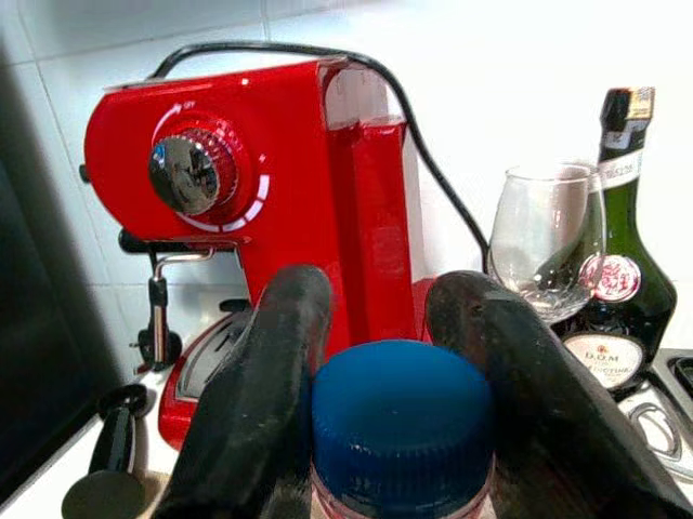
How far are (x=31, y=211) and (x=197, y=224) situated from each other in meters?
0.358

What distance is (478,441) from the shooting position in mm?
63

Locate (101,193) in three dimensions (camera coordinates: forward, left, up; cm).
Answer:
(27.4, 15.4, 3.8)

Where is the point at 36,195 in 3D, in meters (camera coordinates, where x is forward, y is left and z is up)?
(0.505, 0.358, 0.068)

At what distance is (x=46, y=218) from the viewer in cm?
51.4

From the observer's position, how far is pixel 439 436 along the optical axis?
0.061 metres

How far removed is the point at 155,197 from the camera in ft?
0.868

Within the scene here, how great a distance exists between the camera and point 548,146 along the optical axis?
36.9 cm

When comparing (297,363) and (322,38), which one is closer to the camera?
(297,363)

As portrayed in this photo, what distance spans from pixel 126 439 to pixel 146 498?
0.057 metres

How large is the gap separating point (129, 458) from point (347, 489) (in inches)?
13.22

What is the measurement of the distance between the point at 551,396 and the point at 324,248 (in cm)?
19.2

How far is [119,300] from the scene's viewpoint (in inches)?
22.29

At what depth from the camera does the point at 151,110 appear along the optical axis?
24.6cm

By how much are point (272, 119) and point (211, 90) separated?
38 mm

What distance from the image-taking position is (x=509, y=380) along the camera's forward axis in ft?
0.217

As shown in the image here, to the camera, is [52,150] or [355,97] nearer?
[355,97]

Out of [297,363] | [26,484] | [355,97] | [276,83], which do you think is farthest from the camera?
[26,484]

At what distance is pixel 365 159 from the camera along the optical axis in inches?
10.57

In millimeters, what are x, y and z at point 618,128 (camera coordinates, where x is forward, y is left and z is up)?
(277, -172, 80)

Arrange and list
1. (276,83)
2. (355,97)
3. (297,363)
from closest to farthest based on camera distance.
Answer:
(297,363), (276,83), (355,97)

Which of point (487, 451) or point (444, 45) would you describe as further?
point (444, 45)

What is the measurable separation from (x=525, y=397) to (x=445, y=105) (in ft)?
1.180
